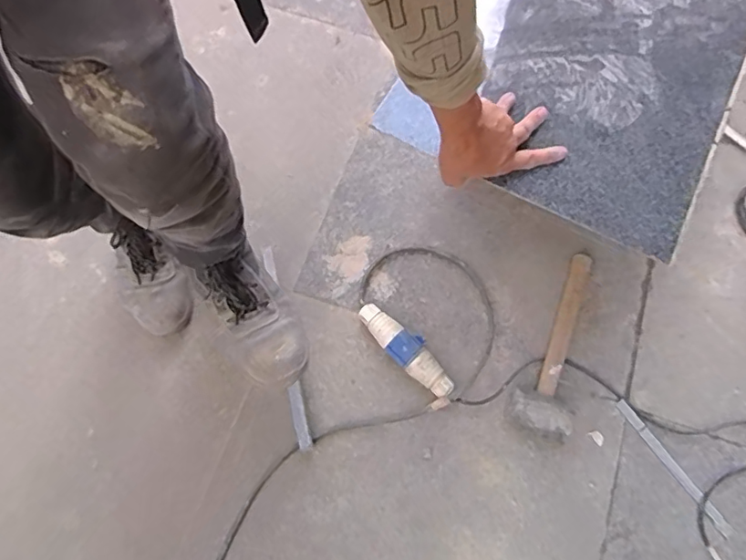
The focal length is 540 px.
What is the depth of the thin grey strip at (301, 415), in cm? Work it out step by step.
Opposite edges: (292, 384), (306, 450)
Real span ≈ 10.7 cm
Span in the image = √((306 − 292)² + (450 − 384)²) = 67 px
Depth = focal length × real span / span in the image = 540 × 10.7 / 67 = 86.2 cm
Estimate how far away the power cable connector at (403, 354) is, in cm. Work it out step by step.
Opposite edges: (363, 305), (451, 392)
Real span ≈ 20.6 cm
Span in the image = √((451 − 363)² + (392 − 305)²) = 124 px
Depth = focal length × real span / span in the image = 540 × 20.6 / 124 = 89.7 cm
